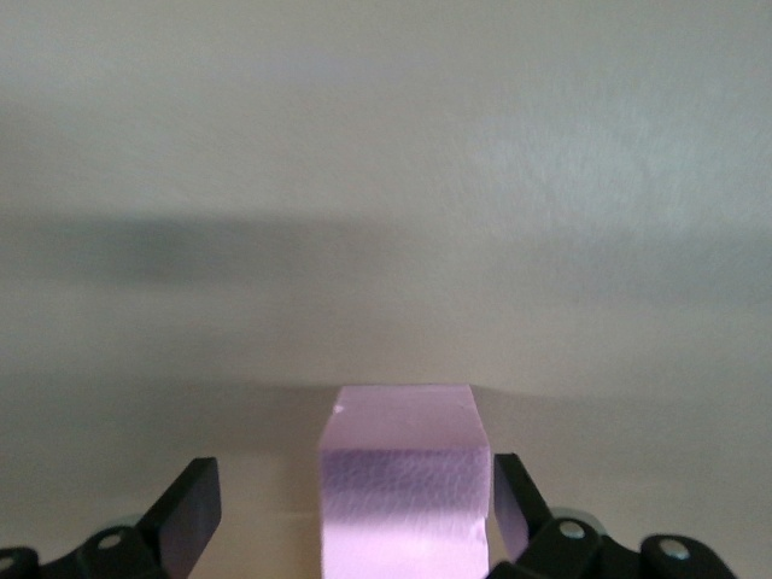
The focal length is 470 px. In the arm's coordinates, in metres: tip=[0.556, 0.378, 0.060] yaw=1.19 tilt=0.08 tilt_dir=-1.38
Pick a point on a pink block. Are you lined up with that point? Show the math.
Pink block: pixel (403, 449)
Spot straight below the gripper: (358, 461)
Offset right in the image ≈ 0.016 m
Offset up in the image ≈ 0.008 m
Image right, in the arm's axes = (cos(yaw), sin(yaw)) = (cos(1.19), sin(1.19)) = (0.372, 0.928)
Image up, in the arm's axes = (-sin(yaw), cos(yaw)) = (-0.928, 0.372)
Move = offset right * image right + offset up * image up = 0.016 * (0.372, 0.928) + 0.008 * (-0.928, 0.372) = (-0.001, 0.018) m
Target = tip + move = (0.556, 0.378) + (-0.001, 0.018) = (0.555, 0.396) m
Distance to move = sqrt((-0.001)^2 + 0.018^2) = 0.018 m
Lined up (within 0.02 m)? 0.018 < 0.02, so yes
